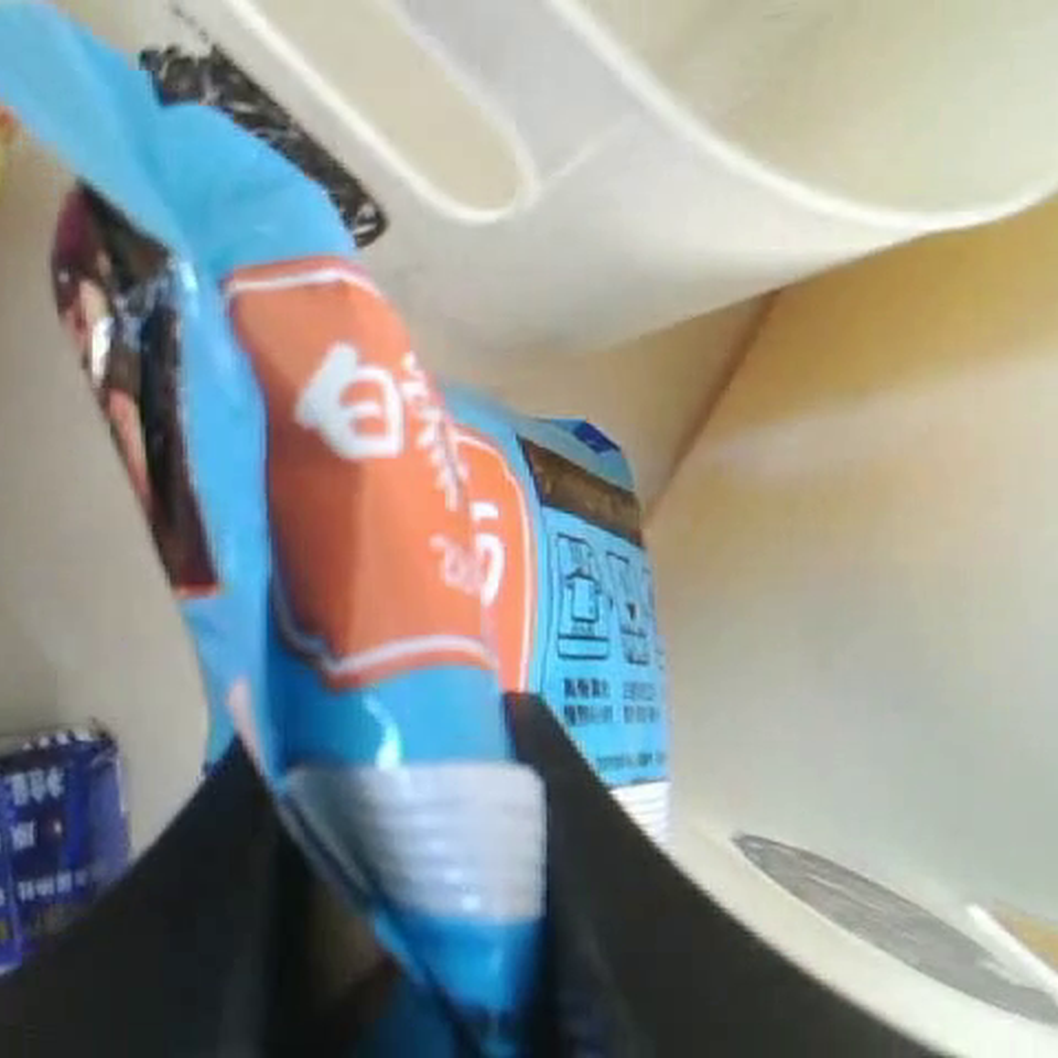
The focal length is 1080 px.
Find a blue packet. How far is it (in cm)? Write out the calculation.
Location: (349, 662)
Edges: (209, 543), (453, 439)
Size in the image = sqrt((453 - 209)**2 + (543 - 439)**2) = 265 px
Physical size ~ 2.0 cm
Distance = focal length * physical size / size in the image = 1080 * 2.0 / 265 = 8.2 cm
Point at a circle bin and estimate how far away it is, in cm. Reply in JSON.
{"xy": [882, 523], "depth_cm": 18.6}
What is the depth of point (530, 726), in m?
0.103
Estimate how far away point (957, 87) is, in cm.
18.1
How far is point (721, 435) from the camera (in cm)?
26.1
